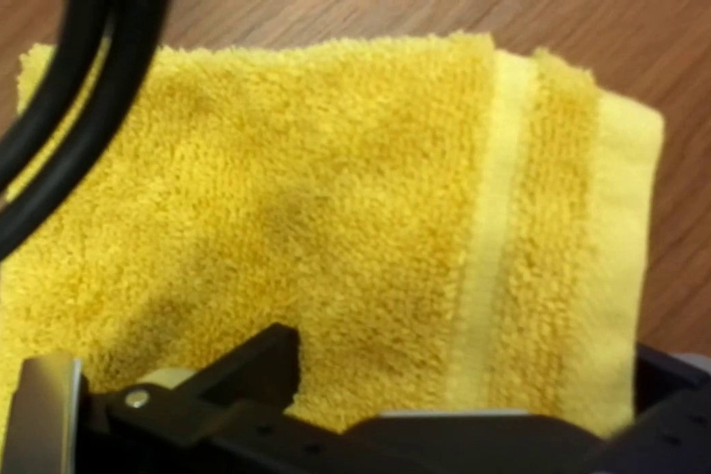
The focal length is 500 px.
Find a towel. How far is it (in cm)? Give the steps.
Pixel: (318, 171)
Edge pixels: (0, 275), (649, 218)
Apparent size = √((649 - 0)² + (275 - 218)²) = 651 px
Actual size ≈ 18.0 cm
Depth = focal length · actual size / apparent size = 500 · 18.0 / 651 = 13.8 cm
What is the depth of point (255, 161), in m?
0.145
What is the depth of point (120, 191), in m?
0.148
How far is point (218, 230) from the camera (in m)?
0.145
